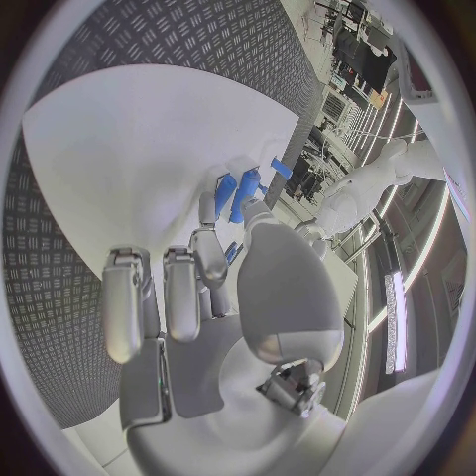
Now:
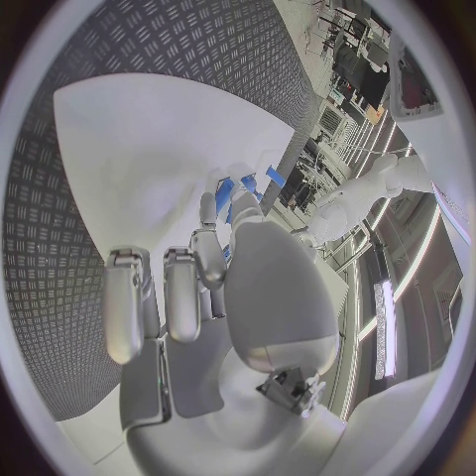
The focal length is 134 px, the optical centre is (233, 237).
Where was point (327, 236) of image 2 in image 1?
[337, 228]
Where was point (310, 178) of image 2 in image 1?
[316, 166]
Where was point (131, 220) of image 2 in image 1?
[122, 232]
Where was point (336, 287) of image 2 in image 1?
[345, 278]
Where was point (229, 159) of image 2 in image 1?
[229, 152]
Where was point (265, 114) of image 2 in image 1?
[266, 100]
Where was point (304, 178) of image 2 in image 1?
[310, 168]
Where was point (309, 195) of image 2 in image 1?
[316, 184]
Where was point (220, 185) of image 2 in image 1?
[220, 183]
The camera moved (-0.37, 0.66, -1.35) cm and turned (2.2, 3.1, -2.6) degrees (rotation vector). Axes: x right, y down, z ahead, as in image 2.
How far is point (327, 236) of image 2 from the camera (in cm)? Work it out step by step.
In image 1: (337, 228)
Lens distortion: too large to triangulate
Depth by eye ≈ 31.3 cm
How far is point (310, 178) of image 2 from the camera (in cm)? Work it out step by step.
In image 1: (316, 166)
Lens distortion: too large to triangulate
Depth by eye ≈ 159.4 cm
